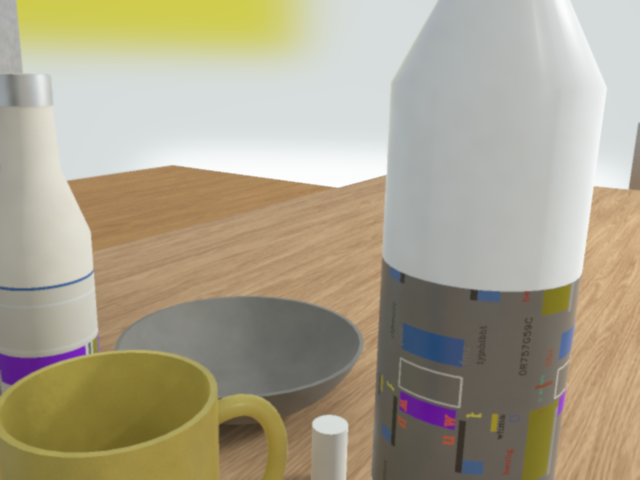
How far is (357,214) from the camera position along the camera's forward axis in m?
1.088

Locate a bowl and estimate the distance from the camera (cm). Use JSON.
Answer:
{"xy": [256, 346], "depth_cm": 53.5}

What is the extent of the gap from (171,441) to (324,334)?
0.285 meters

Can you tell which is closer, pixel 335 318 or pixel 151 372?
pixel 151 372

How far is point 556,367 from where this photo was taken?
0.882ft

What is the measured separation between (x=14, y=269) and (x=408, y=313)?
8.86 inches

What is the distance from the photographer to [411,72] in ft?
0.835

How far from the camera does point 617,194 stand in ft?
4.355

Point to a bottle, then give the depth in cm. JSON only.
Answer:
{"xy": [39, 240], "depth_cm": 35.6}

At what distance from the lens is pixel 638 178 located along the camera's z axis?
2932mm

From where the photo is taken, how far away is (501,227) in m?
0.243

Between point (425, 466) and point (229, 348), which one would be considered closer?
point (425, 466)

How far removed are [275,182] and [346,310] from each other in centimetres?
500.4

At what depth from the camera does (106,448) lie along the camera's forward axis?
320 mm

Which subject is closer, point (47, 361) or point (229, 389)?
point (47, 361)

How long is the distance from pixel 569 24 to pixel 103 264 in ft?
2.166

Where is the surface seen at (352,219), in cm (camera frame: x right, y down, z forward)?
(5.3, -3.4, 105.1)

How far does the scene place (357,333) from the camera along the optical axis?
1.580 feet

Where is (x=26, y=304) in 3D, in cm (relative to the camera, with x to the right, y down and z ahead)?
(-16.6, 3.6, 36.1)
